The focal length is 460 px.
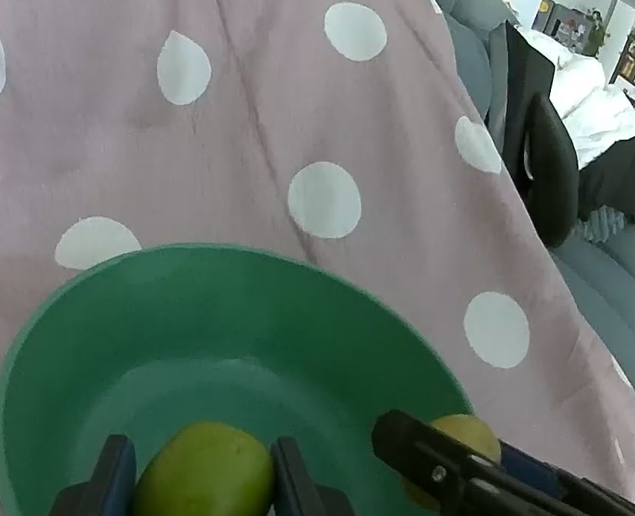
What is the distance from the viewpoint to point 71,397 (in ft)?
0.59

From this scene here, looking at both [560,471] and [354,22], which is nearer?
[560,471]

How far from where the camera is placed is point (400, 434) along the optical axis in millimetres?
144

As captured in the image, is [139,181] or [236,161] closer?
[139,181]

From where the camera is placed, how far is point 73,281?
0.17m

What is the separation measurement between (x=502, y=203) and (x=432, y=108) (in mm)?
117

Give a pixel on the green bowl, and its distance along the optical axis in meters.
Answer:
(131, 325), 0.217 meters

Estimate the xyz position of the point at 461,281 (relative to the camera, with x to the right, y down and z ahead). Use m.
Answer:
(0.135, 0.018, 0.409)

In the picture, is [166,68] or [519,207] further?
[519,207]

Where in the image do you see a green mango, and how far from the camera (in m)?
[198,504], 0.087 m

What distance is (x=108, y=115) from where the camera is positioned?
0.33 metres

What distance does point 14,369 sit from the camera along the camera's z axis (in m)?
0.13

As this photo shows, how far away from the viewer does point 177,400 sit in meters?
0.23

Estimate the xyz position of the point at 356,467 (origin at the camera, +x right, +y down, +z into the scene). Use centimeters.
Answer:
(2.6, 11.5, 23.9)

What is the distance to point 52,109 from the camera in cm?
28.4

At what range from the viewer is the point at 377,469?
0.771ft

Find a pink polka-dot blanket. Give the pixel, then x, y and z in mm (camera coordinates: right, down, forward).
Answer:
(56, 109), at (-183, -119, 288)

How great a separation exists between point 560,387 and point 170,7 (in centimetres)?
47.5

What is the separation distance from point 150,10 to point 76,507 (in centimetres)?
36.7

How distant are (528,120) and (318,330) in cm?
84.8
